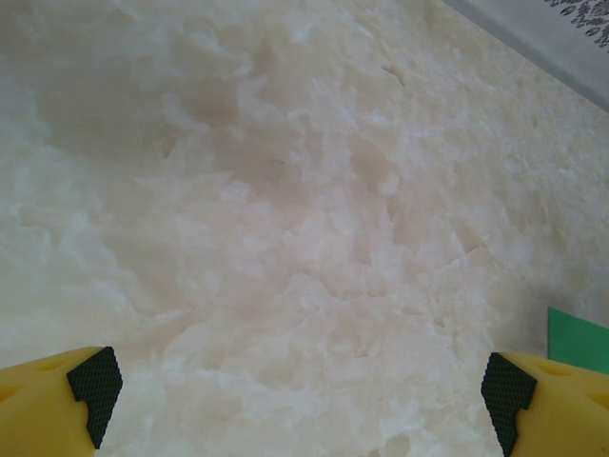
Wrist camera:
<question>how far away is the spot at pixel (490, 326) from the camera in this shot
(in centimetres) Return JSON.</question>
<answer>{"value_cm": 34.6}</answer>
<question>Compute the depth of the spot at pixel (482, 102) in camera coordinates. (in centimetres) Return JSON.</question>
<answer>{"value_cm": 39.6}</answer>
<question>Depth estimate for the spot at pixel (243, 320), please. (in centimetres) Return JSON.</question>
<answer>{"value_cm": 23.0}</answer>
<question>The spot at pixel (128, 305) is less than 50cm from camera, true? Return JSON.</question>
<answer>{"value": true}</answer>
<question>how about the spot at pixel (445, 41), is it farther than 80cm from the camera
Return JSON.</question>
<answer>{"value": false}</answer>
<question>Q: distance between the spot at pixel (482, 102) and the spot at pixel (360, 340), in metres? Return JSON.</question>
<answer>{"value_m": 0.292}</answer>
